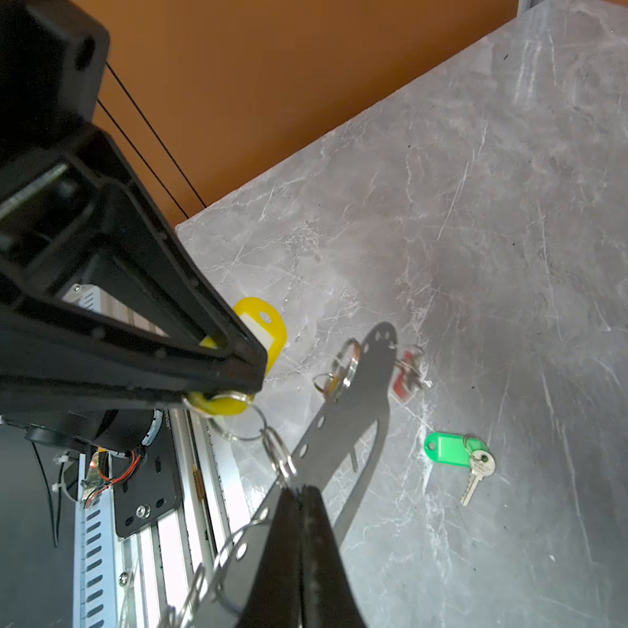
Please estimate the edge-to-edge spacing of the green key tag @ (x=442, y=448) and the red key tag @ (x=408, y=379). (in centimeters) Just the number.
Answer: 3.5
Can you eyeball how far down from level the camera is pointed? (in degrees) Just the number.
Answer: 56
